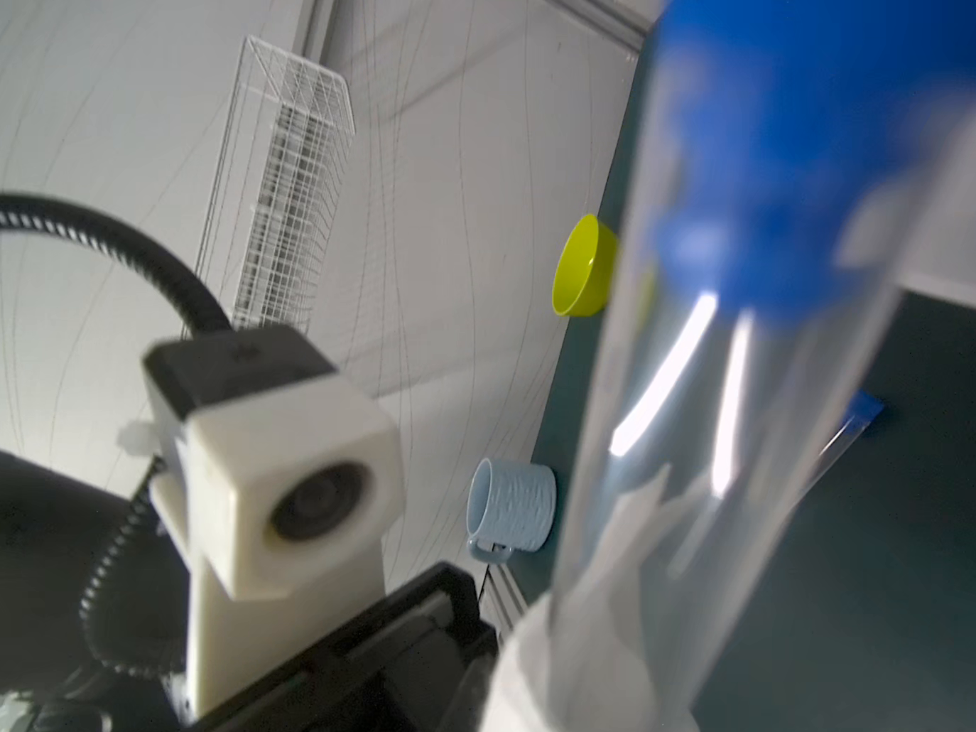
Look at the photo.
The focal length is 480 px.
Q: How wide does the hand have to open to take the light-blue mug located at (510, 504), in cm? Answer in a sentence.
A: Width-wise, the light-blue mug located at (510, 504) comes in at 10.5 cm.
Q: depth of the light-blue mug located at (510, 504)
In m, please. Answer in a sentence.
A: The camera sees the light-blue mug located at (510, 504) at a depth of 0.556 m.
